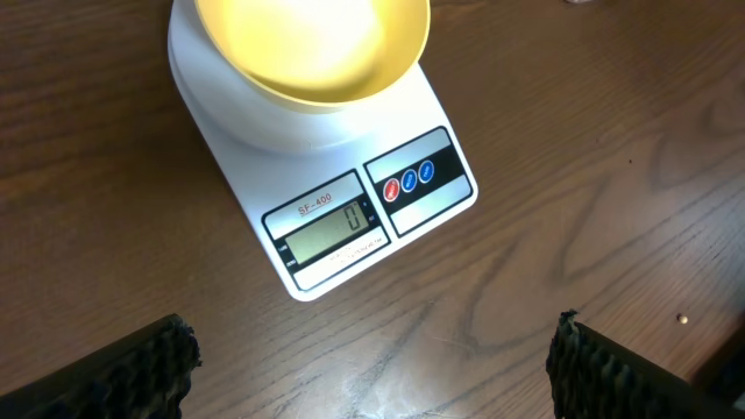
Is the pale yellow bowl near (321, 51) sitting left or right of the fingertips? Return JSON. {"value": "left"}
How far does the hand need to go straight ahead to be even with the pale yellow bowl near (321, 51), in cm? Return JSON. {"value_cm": 17.4}
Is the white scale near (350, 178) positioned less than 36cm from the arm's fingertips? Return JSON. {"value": true}
